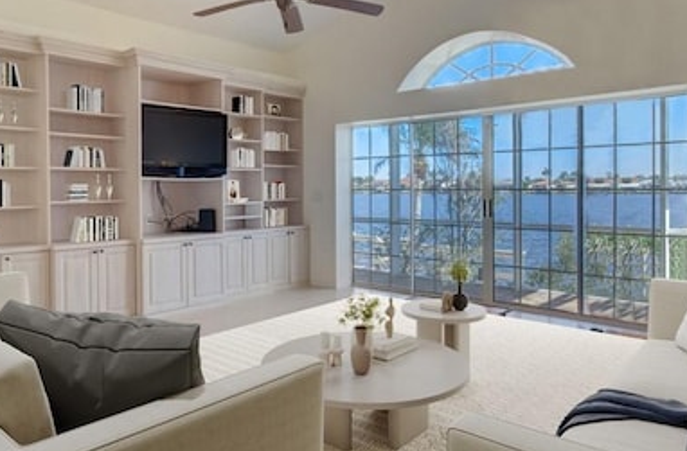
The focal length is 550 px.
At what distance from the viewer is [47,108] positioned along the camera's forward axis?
15.2 feet

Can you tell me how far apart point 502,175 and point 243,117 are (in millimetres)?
3054

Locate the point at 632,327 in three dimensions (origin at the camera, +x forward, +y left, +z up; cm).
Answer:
(517, -263, -93)

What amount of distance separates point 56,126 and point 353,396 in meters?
4.14

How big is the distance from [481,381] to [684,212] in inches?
106

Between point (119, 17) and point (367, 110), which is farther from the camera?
point (367, 110)

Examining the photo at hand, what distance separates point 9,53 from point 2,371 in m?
4.47

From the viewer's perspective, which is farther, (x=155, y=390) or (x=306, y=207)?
(x=306, y=207)

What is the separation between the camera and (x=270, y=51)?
700cm

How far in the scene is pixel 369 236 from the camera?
7005 mm

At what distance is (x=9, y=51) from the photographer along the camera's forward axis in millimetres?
4511

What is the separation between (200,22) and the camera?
19.3 ft

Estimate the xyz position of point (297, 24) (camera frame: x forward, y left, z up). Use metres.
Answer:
(3.71, 0.32, 1.40)

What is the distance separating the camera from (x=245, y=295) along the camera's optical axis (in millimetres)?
6245

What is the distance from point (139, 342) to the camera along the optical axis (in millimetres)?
1389

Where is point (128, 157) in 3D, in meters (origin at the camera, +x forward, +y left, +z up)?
(5.25, 2.12, 0.68)

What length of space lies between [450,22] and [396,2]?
0.76 metres

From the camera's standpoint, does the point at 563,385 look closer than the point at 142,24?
Yes

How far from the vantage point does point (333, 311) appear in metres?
5.58

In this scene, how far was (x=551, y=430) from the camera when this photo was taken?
9.53 feet

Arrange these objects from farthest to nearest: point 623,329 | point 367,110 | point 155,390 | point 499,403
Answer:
point 367,110
point 623,329
point 499,403
point 155,390

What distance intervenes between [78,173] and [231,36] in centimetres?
245

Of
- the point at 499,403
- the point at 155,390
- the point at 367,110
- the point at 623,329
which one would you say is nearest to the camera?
the point at 155,390
